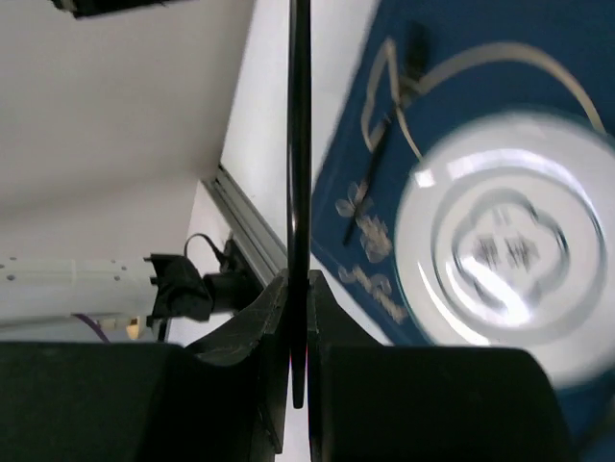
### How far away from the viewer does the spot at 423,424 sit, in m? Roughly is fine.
0.03 m

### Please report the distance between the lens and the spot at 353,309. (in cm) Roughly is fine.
39 cm

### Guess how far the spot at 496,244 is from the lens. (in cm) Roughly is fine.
26 cm

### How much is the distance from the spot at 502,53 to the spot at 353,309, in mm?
260 mm

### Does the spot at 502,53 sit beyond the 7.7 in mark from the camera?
yes

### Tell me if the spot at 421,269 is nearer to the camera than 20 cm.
no

